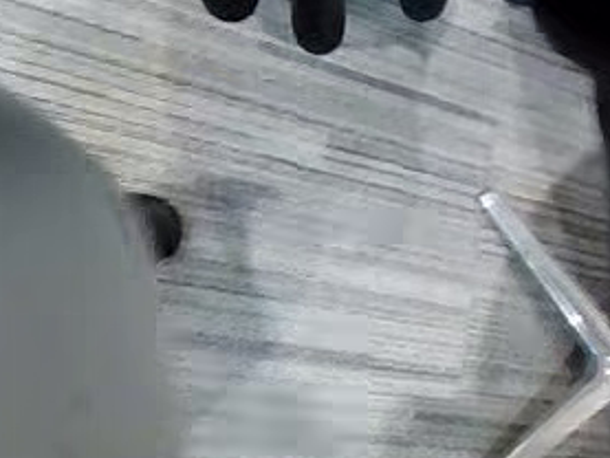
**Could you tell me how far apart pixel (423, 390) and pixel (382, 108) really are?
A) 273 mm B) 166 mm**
A

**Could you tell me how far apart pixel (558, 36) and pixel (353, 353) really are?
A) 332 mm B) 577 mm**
B

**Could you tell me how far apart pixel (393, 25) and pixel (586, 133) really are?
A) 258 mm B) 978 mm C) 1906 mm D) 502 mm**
A

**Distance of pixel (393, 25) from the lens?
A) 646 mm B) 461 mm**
A

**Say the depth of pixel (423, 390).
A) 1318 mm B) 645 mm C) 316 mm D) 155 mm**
B

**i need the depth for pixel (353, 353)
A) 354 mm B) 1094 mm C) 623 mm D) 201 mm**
C

